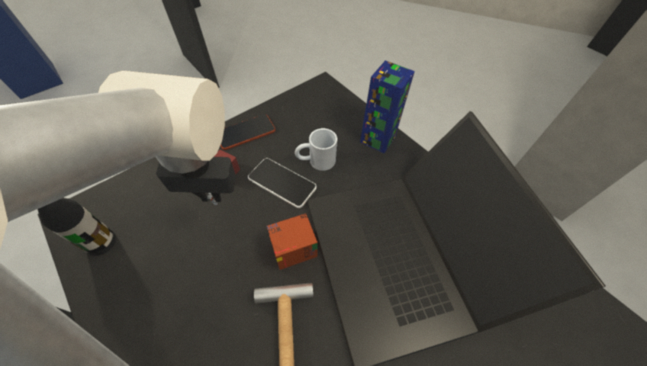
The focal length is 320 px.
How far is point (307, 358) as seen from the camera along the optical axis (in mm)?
555

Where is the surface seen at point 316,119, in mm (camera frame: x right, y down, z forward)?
(-20, -180, 891)

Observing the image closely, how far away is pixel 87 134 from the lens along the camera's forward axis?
231 mm

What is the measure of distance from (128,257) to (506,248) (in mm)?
730

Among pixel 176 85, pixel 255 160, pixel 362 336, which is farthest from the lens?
pixel 255 160

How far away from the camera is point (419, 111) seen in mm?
1822

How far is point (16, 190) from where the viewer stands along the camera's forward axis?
0.613 ft

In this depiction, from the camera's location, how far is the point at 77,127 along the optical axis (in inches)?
8.93

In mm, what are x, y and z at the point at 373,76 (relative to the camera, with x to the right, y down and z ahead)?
(106, -226, 670)

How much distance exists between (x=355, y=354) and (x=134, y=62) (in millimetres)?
2252

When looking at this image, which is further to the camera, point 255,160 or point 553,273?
point 255,160

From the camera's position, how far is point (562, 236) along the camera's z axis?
0.474 m

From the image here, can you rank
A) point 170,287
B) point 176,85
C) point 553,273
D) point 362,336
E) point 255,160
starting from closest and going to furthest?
point 176,85 → point 553,273 → point 362,336 → point 170,287 → point 255,160

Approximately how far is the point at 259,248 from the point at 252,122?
37.2 centimetres

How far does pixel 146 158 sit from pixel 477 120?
564mm

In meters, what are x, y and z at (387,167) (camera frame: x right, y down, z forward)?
(0.161, -0.040, 0.798)

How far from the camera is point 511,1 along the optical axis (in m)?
2.298

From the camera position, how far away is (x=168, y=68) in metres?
2.018

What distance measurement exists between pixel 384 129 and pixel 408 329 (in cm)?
43.8

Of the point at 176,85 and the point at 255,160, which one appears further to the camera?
the point at 255,160

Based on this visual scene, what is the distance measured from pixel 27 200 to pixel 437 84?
207.7cm

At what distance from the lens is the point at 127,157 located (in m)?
0.272

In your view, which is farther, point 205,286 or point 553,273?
point 205,286
